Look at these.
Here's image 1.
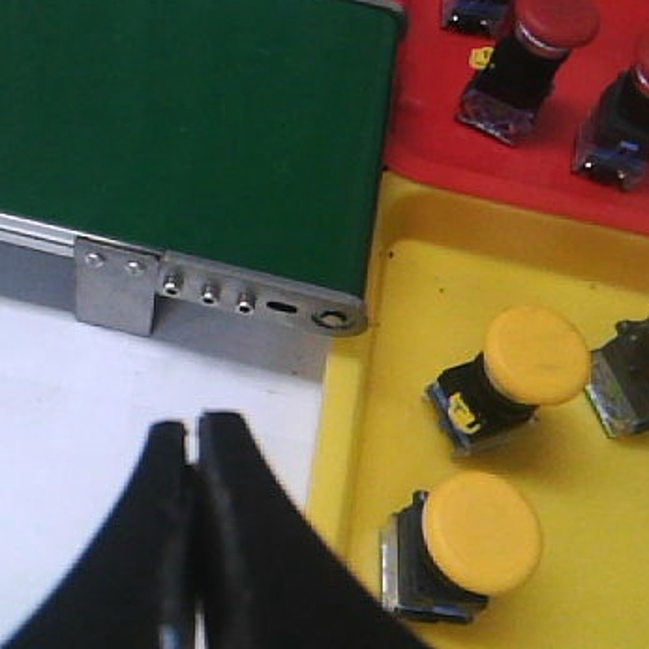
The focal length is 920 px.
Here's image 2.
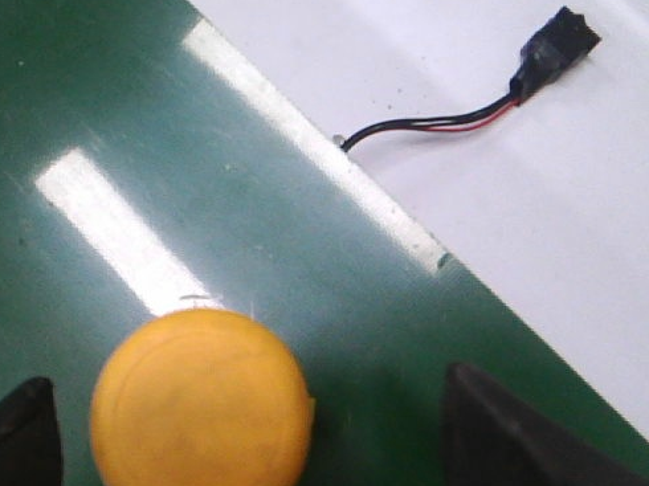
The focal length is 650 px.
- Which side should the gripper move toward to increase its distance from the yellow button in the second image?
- Right.
